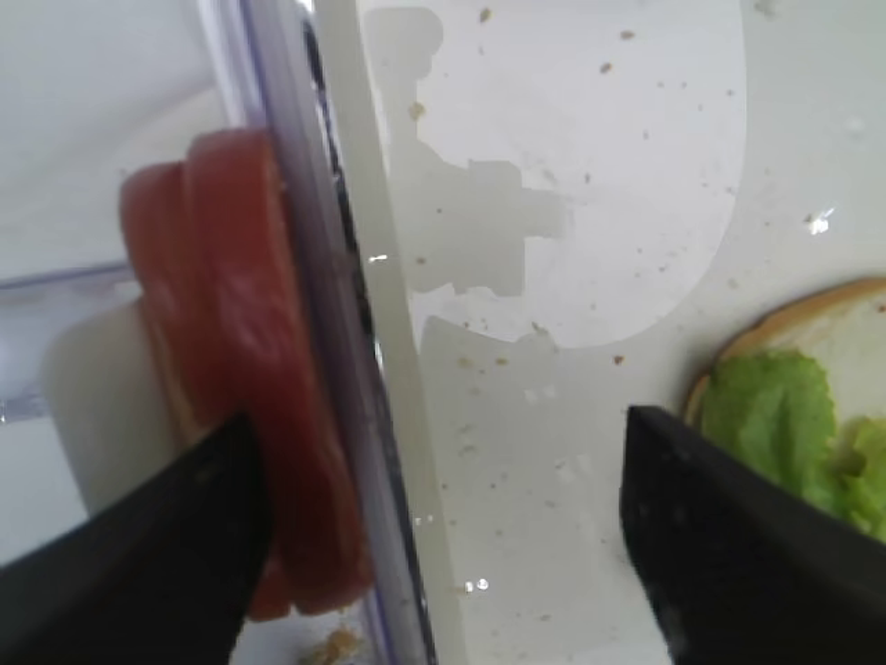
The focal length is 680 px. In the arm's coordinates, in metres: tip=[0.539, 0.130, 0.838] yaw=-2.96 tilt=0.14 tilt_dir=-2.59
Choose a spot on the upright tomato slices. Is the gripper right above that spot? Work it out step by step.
Upright tomato slices: at (236, 348)
Spot straight below the gripper: (417, 341)
Offset right in the picture ≈ -0.034 m
Offset up in the picture ≈ 0.025 m
Picture right, in the arm's axes = (cos(yaw), sin(yaw)) = (cos(-2.96), sin(-2.96)) = (-0.984, -0.181)
Picture up, in the arm's axes = (-sin(yaw), cos(yaw)) = (0.181, -0.984)
Move = offset right · picture right + offset up · picture up = -0.034 · (-0.984, -0.181) + 0.025 · (0.181, -0.984) = (0.038, -0.018) m
Goal = tip + move = (0.539, 0.130) + (0.038, -0.018) = (0.577, 0.112) m
Length of the move = √(0.038² + (-0.018)²) = 0.042 m
Lined up (within 0.02 m)? 0.042 ≥ 0.02, so no
